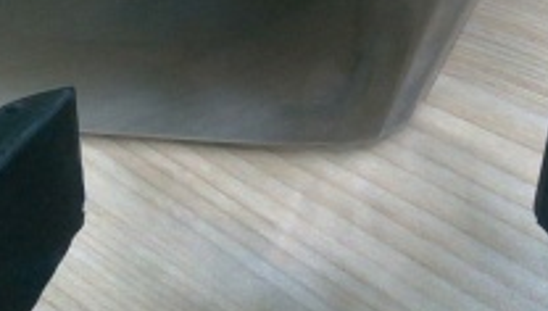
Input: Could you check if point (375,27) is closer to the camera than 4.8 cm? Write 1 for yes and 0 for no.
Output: 0
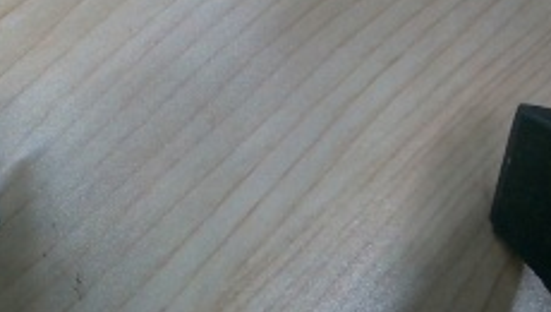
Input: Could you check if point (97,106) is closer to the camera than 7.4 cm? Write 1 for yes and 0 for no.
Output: 0
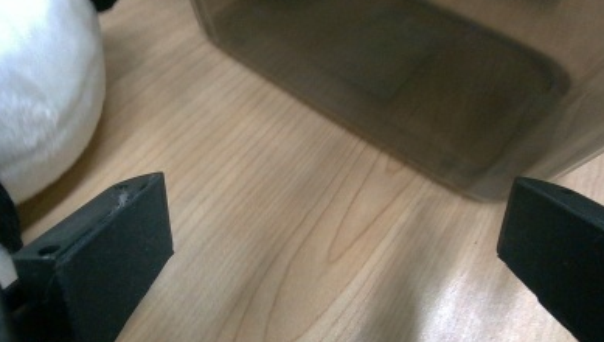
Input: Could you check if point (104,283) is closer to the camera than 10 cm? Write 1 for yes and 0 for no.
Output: 1
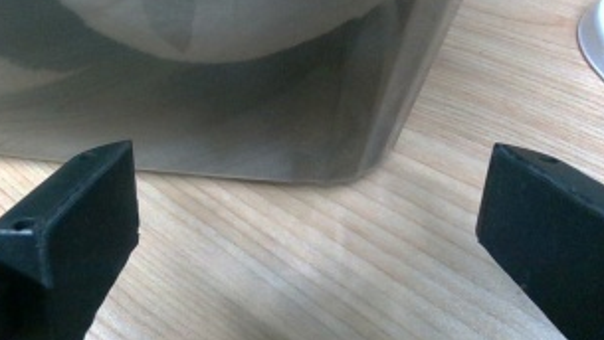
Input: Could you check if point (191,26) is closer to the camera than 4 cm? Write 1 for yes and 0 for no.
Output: 0
